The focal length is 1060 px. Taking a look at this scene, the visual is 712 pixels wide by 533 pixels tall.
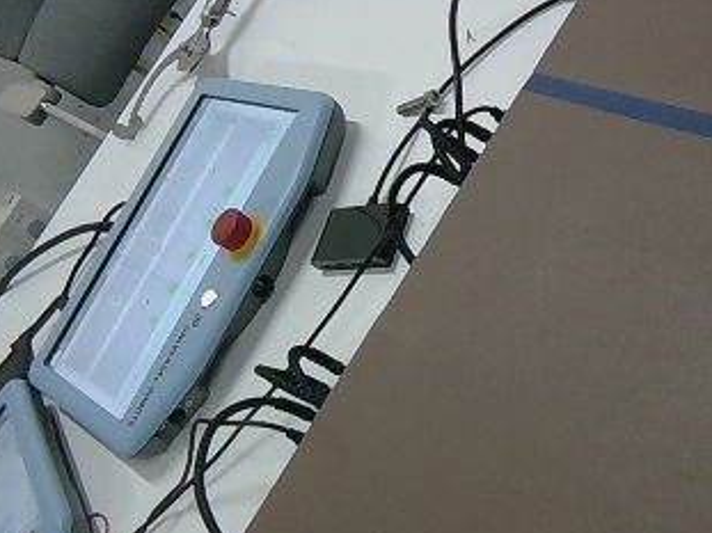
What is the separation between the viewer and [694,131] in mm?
420

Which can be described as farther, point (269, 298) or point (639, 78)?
point (269, 298)

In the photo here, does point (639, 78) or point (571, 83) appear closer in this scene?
point (639, 78)

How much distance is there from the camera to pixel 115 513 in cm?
77.9

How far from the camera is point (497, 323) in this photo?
447 mm

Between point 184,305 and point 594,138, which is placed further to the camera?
point 184,305

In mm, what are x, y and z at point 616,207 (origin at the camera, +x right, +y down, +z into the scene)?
(108, -25, 431)

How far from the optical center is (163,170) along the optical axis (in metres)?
0.928

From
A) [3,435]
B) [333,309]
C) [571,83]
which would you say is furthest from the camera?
[3,435]

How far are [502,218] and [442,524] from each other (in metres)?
0.143

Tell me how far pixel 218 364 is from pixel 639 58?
0.416 metres

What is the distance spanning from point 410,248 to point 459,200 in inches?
7.17

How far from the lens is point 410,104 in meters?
0.762

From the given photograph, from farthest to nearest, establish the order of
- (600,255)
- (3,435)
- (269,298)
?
(3,435) > (269,298) > (600,255)

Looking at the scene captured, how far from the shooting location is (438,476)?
429 millimetres

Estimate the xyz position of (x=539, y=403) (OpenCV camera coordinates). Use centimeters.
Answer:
(7.2, 5.4, 40.9)

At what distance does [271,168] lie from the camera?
799mm

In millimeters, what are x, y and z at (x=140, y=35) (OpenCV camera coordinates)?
(-389, -424, 2035)

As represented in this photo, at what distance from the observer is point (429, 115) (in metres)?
0.748

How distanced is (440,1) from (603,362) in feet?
1.568

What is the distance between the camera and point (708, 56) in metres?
0.435

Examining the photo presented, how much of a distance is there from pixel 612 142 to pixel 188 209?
0.476m

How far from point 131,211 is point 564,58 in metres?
0.516
